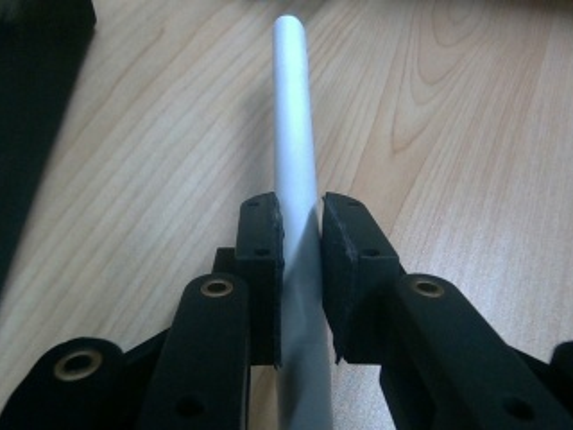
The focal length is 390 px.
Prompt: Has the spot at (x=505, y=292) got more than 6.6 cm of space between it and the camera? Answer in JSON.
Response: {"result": true}

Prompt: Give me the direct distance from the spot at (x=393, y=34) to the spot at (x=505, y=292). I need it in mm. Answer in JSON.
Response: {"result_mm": 136}

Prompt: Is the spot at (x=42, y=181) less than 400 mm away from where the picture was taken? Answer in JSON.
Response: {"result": true}

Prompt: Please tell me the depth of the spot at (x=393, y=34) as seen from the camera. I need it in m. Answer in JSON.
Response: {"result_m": 0.202}

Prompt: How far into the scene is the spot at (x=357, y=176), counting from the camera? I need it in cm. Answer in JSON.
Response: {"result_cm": 15.8}

